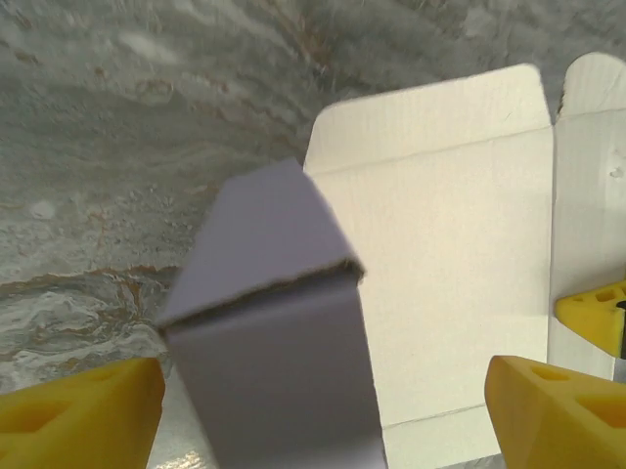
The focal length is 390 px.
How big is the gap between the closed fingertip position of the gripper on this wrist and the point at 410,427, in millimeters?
239

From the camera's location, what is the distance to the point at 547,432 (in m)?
0.07

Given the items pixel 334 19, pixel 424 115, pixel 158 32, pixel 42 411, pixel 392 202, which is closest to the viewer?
pixel 42 411

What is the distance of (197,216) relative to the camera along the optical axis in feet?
0.80

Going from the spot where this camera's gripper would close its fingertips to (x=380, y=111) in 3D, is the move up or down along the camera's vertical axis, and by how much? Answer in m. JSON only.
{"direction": "up", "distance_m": 0.096}

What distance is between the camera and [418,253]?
0.746 ft

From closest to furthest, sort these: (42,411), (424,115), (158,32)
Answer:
(42,411) → (424,115) → (158,32)

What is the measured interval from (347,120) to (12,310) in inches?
7.77

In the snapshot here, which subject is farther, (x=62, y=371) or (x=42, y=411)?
(x=62, y=371)

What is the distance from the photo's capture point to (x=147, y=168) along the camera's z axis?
9.06 inches

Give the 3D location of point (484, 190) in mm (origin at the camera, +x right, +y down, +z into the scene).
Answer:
(94, -25, 215)

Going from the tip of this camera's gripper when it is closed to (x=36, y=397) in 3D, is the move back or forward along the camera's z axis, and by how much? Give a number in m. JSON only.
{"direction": "back", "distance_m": 0.022}

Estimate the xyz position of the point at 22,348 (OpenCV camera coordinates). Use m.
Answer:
(-0.153, 0.059, 0.197)

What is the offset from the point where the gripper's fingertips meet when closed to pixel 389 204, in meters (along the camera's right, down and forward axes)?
(0.038, -0.052, 0.119)

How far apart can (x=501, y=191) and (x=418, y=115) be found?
69 millimetres

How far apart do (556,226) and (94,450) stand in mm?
246

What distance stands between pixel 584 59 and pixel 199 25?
22.3cm

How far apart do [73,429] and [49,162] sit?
0.19 meters

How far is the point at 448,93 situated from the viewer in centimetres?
18.7

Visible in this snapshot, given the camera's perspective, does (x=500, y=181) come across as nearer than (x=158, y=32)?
Yes

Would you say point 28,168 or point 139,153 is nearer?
point 28,168

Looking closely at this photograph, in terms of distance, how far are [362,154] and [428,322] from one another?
122 mm

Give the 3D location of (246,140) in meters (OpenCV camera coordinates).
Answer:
(-0.048, -0.065, 0.261)

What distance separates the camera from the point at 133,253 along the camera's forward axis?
224 mm

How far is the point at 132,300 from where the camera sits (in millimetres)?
223

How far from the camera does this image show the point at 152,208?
231 millimetres

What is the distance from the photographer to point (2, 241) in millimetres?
196
